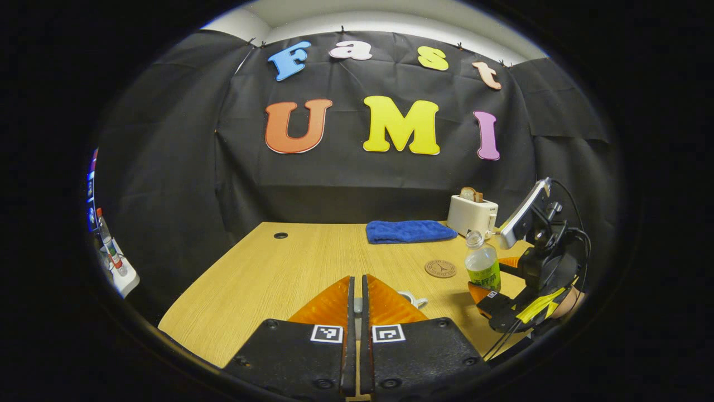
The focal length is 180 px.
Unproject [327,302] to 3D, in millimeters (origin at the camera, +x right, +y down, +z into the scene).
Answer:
(-18, 73, 100)

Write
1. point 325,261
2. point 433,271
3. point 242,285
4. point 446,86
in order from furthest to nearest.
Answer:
point 446,86
point 325,261
point 433,271
point 242,285

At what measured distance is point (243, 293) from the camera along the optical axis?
278 millimetres

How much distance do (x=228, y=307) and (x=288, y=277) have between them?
0.178 m

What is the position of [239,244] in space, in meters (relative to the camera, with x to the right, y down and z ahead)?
(-0.393, 0.152, 0.498)

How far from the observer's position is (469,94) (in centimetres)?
62.1

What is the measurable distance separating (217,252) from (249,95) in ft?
2.957

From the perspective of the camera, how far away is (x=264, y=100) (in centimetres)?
64.5

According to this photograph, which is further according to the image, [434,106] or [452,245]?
[434,106]

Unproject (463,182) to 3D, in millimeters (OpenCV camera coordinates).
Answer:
(504, -119, 722)

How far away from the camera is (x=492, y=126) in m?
0.626

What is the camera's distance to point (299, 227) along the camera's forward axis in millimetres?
708

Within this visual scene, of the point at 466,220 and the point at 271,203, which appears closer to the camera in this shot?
the point at 466,220

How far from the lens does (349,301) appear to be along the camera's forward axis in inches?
4.01

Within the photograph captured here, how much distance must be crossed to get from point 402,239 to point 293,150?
1.930 ft

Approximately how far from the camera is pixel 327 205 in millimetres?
732

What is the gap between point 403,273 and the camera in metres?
0.411

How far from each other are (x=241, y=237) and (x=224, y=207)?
19.1 centimetres

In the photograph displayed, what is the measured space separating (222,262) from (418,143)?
0.868 metres

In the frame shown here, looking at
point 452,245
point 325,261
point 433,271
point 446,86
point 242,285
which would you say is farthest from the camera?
point 446,86

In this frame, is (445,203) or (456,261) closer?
(456,261)

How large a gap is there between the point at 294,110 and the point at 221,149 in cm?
41.0

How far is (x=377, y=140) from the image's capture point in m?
0.694
